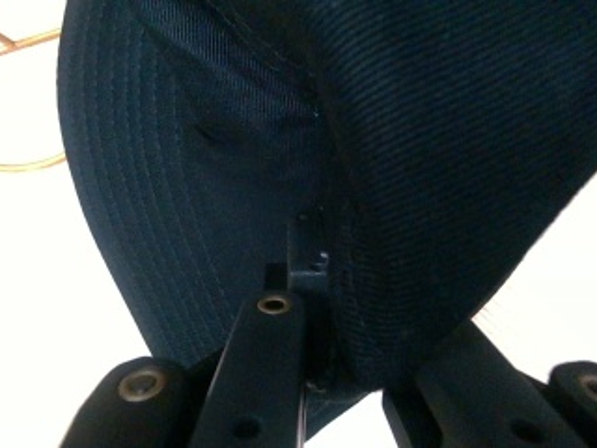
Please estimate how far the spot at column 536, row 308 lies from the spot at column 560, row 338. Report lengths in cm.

2.4 cm

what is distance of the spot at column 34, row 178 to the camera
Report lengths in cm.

25.6 cm, roughly.

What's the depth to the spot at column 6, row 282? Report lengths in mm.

258 mm.

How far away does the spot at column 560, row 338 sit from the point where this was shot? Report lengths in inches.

Roughly 10.0 in from the viewpoint.

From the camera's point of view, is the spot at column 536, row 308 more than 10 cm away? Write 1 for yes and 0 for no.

1

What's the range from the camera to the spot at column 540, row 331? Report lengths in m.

Estimated at 0.255 m.

